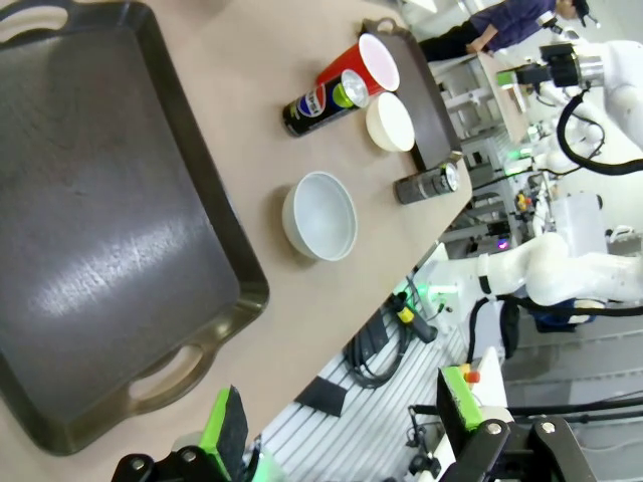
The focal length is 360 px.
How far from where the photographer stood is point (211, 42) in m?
0.42

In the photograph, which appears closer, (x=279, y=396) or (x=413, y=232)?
(x=279, y=396)

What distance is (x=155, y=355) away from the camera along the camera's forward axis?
32.3 cm

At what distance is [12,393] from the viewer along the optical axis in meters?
0.21

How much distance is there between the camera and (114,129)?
311 mm

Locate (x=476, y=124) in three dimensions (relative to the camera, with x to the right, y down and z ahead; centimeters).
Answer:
(118.3, -90.6, 236.1)

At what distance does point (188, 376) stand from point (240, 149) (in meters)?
0.28

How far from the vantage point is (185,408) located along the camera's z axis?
13.55 inches

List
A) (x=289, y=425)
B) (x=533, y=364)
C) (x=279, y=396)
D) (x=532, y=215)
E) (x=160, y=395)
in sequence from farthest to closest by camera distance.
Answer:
(x=533, y=364)
(x=532, y=215)
(x=289, y=425)
(x=279, y=396)
(x=160, y=395)

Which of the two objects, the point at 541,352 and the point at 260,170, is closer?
the point at 260,170

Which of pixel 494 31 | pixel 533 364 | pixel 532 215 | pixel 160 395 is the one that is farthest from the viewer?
pixel 533 364

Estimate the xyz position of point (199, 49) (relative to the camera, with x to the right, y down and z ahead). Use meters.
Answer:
(-0.146, -0.254, 0.402)

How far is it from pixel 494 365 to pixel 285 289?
3.488 ft

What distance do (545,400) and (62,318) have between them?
343.8 centimetres

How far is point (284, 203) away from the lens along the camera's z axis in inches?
17.44

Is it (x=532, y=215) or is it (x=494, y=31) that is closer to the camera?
(x=494, y=31)

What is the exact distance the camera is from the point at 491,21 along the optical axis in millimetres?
1446

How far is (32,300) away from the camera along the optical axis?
23.5 centimetres

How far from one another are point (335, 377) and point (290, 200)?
42.8 centimetres

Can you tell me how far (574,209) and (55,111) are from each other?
87.61 inches

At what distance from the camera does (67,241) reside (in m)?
0.27

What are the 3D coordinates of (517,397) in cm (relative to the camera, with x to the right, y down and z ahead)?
(183.2, 133.0, 272.9)

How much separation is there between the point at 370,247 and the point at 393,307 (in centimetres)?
28.9
